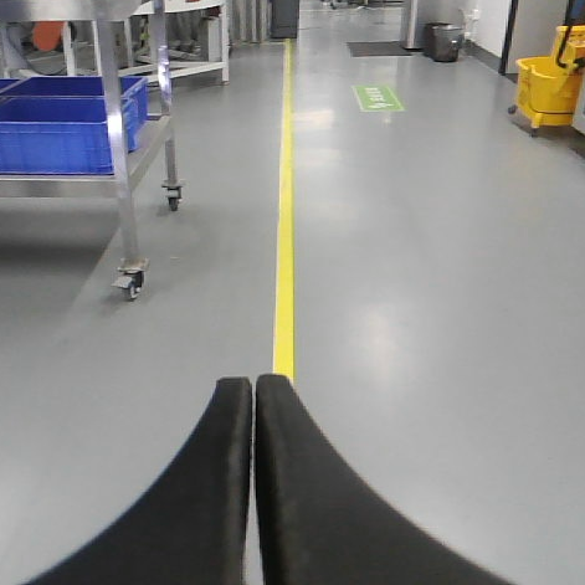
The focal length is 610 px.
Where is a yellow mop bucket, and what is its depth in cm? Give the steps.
Location: (554, 90)
Opposite edges: (535, 128), (560, 27)
Apparent span = sqrt((560 - 535)^2 + (128 - 27)^2) = 104 px
Physical span: about 52.6 cm
Distance = focal length * physical span / apparent span = 610 * 52.6 / 104 = 308.5 cm
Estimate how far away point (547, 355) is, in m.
1.659
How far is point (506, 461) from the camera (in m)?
1.331
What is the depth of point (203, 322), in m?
1.836
